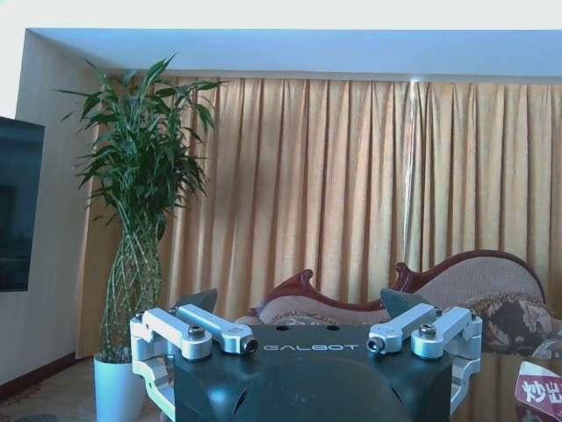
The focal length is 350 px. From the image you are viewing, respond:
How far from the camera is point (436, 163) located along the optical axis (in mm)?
2654

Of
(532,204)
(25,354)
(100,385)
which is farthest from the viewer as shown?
(532,204)

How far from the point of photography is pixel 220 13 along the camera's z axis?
2.004 meters

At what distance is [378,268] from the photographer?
259.3 centimetres

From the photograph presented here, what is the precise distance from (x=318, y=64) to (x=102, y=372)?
233.9 cm

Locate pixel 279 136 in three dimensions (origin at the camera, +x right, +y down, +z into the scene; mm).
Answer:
(-23, -628, 2759)

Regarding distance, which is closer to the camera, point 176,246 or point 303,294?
point 303,294

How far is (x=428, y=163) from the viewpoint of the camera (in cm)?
265.2

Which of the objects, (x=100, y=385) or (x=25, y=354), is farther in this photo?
(x=25, y=354)

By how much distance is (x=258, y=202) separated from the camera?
2735 mm

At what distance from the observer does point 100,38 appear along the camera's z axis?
221.0 cm

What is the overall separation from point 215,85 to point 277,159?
810 mm

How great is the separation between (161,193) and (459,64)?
2.100 meters

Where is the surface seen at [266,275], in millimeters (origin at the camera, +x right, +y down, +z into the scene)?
(-125, 465, 2688)

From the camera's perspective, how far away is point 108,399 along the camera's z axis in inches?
74.26

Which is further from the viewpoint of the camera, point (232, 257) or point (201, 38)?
point (232, 257)

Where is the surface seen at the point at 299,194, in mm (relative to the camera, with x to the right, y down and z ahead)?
(135, -163, 2707)

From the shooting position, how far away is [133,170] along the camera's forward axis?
1.968 m

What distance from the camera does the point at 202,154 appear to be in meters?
2.789

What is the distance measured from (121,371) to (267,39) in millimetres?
2095

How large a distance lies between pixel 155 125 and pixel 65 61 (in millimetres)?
1146

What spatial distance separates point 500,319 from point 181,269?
2.139 m

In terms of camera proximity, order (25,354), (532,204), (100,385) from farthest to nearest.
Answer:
(532,204) → (25,354) → (100,385)
